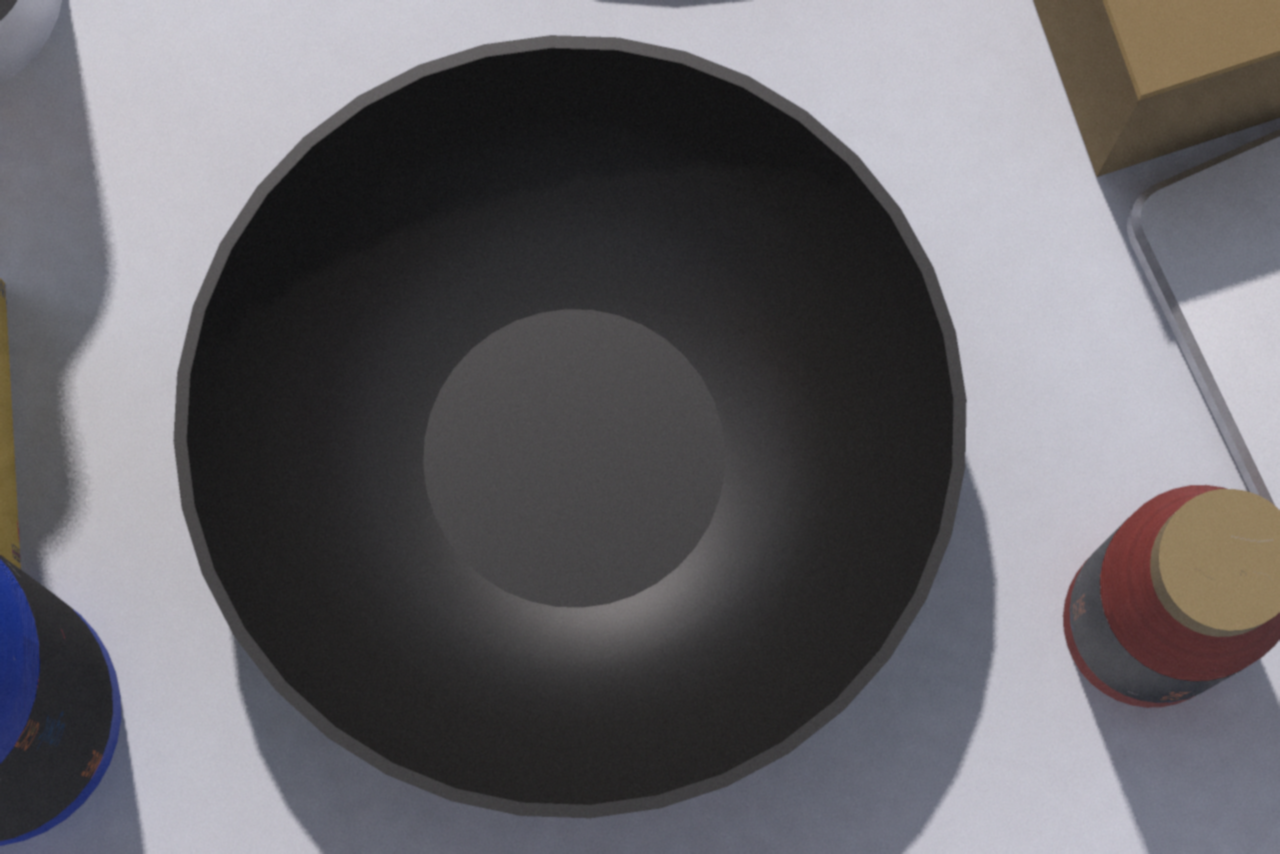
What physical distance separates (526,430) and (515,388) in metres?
0.011

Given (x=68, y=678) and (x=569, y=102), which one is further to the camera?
(x=569, y=102)

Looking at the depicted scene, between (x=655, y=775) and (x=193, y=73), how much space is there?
0.215m

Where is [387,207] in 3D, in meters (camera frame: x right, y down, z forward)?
(-0.060, -0.052, 0.874)

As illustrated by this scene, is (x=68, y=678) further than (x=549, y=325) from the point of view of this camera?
No

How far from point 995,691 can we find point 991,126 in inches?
5.52

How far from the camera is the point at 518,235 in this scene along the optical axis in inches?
35.03

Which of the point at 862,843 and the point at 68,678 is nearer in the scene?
the point at 68,678

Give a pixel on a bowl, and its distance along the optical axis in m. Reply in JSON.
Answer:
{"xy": [570, 426], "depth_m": 0.889}

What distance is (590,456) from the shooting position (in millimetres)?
888

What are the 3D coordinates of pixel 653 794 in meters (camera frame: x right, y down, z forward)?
(0.003, 0.083, 0.820)

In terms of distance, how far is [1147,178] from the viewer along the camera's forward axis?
90.4 centimetres

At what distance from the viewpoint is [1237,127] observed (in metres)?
0.899

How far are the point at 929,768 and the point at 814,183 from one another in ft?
0.473

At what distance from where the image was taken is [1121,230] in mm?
901

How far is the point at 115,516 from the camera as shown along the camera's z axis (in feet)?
2.919

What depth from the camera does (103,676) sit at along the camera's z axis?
0.856 metres

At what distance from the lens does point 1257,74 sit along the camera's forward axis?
842mm
